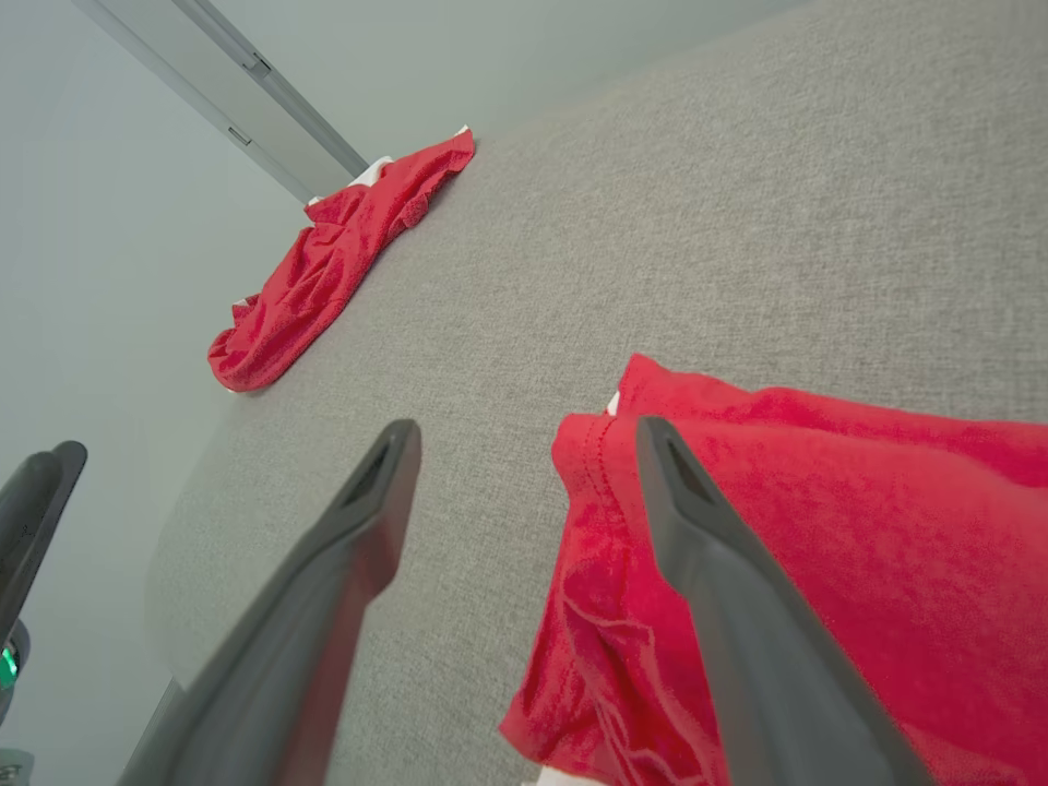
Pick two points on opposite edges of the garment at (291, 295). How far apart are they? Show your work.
Real size ≈ 25.2 cm
Opposite edges: (218, 380), (415, 152)
Apparent size = √((415 − 218)² + (380 − 152)²) = 301 px
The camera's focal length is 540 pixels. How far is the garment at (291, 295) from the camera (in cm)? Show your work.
Distance from the camera = focal length × real size / apparent size = 540 × 25.2 / 301 = 45.2 cm
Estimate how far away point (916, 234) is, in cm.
16.8
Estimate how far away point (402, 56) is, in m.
0.775
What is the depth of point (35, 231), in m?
0.717
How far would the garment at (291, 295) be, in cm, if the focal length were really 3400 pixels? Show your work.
Distance from the camera = focal length × real size / apparent size = 3400 × 25.2 / 301 = 284.7 cm
